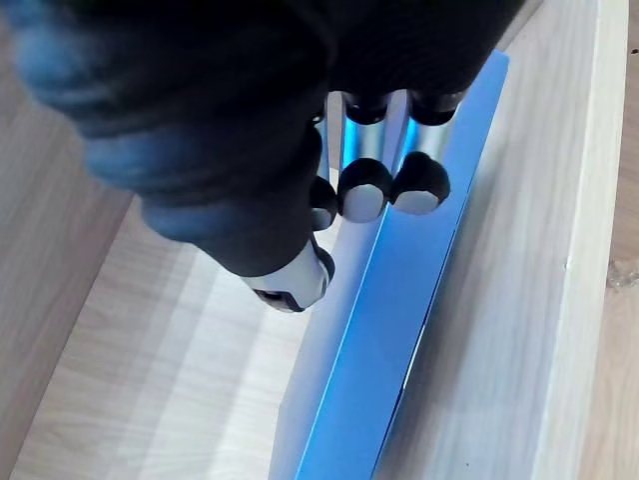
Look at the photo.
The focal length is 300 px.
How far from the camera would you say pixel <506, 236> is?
170 mm
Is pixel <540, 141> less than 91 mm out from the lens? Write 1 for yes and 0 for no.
0
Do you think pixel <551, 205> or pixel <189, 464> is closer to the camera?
pixel <551, 205>
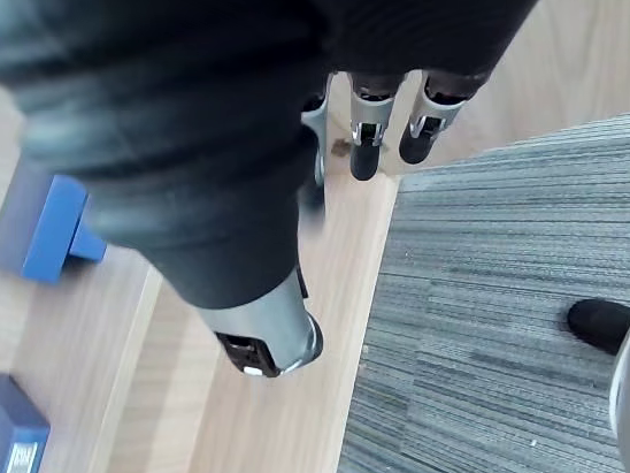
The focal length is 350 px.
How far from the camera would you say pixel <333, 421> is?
624 mm
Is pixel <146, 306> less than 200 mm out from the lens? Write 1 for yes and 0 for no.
0
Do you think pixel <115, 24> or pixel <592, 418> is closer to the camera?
pixel <115, 24>
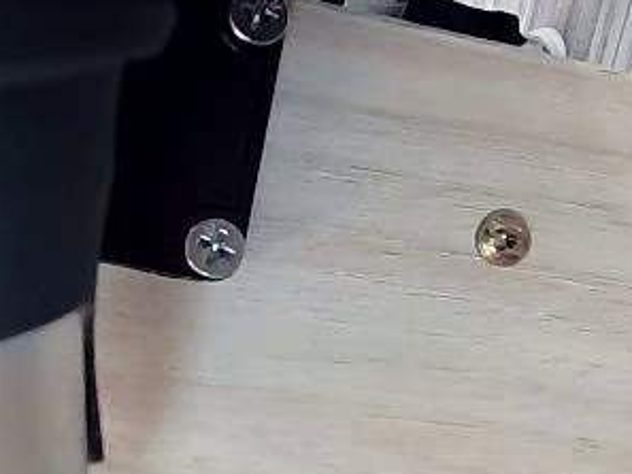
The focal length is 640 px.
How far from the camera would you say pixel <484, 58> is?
124 mm
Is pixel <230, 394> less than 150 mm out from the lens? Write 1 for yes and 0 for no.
1
